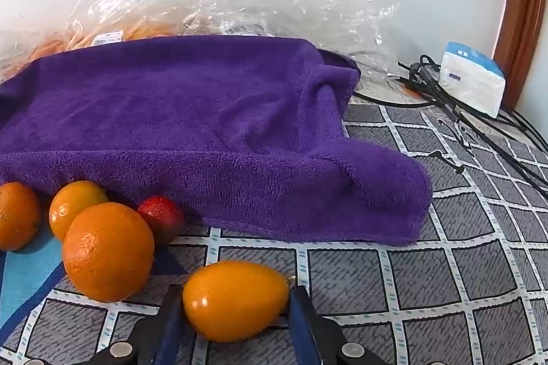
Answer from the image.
If this image were a map with north pointing down, which of the red fruit at pixel (159, 212) or the oval orange mango-like fruit at pixel (232, 299) would lie further north? Answer in JSON. -> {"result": "the oval orange mango-like fruit"}
If you push the red fruit at pixel (159, 212) toward the centre of the photo, on which side of it are you, right or left? Answer in JSON. -> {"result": "left"}
